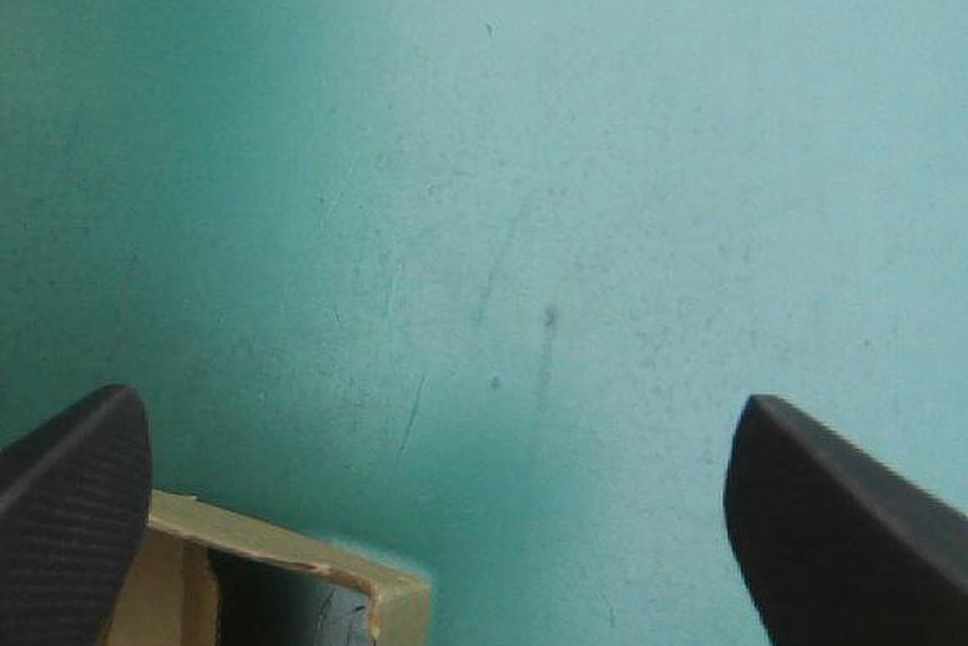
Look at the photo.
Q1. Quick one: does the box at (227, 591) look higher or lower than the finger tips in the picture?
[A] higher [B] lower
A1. B

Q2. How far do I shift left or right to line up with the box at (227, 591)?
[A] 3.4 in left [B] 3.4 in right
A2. A

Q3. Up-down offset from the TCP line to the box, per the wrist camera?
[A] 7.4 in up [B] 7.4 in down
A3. B

